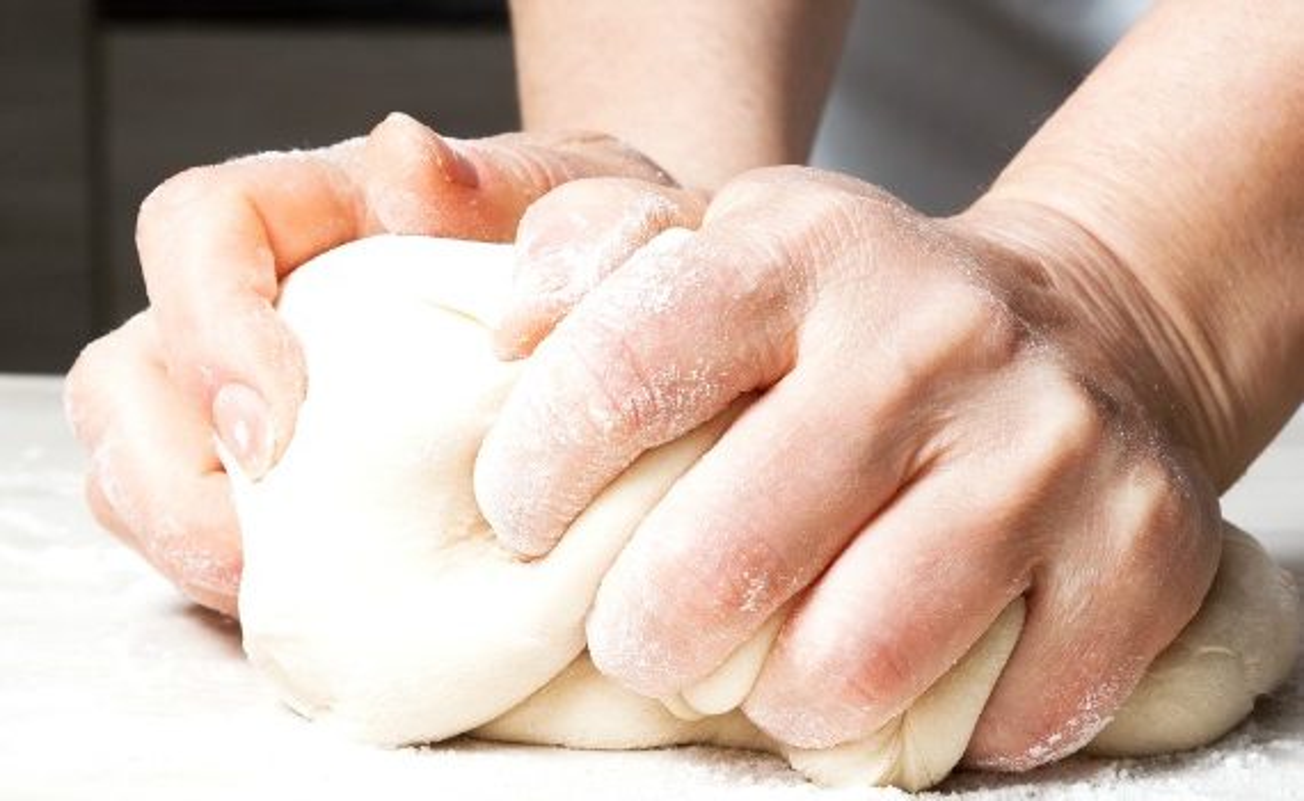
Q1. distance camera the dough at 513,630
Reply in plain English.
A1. Roughly 48.8 cm from the viewpoint.

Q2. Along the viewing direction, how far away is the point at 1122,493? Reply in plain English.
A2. The point at 1122,493 sits about 48.1 cm away.

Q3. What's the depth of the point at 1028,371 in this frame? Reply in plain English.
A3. 47.9 cm, roughly.

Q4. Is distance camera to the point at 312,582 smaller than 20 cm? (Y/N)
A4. N.

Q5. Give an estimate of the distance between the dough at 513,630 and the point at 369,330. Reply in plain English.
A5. Just about 5.8 cm.

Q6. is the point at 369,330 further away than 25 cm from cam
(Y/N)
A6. Y.

